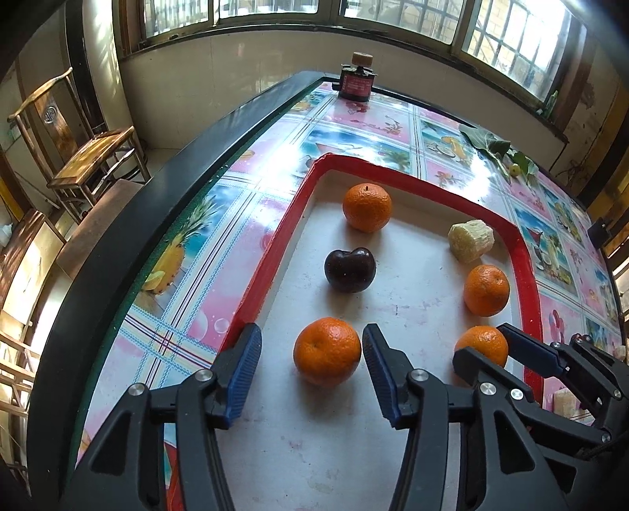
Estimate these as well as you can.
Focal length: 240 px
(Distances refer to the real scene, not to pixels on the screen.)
Q1. How distant is pixel x=346, y=255 from pixel x=451, y=146? Use a full sentence.
A1. distance from pixel x=451, y=146 to pixel x=346, y=255 is roughly 0.306 meters

Q2. Is pixel x=451, y=146 further back in the scene than pixel x=424, y=105? True or false?
A2. False

Q3. How much larger is the depth of pixel x=308, y=131 than that of pixel x=180, y=397? Use a full sentence.
A3. From the viewpoint, pixel x=308, y=131 is farther than pixel x=180, y=397 by approximately 0.199 meters.

Q4. What distance is there between pixel x=439, y=391 and pixel x=180, y=397? Use a full sentence.
A4. The 3D distance between pixel x=439, y=391 and pixel x=180, y=397 comes to 0.085 meters.

